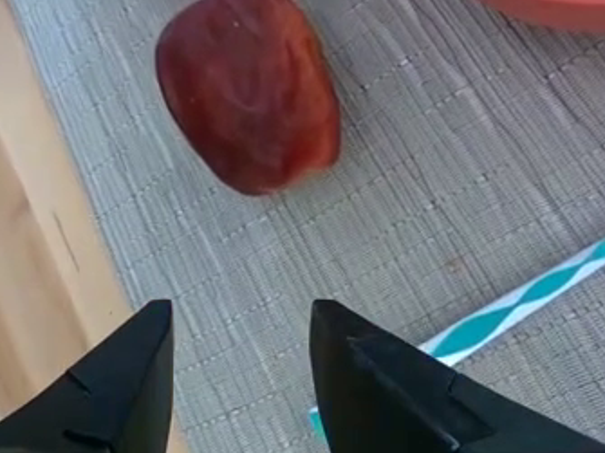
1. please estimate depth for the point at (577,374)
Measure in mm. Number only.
213
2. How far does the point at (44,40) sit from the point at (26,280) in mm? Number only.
135
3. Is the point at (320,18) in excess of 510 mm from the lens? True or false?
False
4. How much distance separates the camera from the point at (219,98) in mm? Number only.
206
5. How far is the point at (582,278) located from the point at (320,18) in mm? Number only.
143
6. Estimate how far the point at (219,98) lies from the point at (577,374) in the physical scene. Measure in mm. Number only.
153
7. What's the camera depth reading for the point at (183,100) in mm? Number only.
212
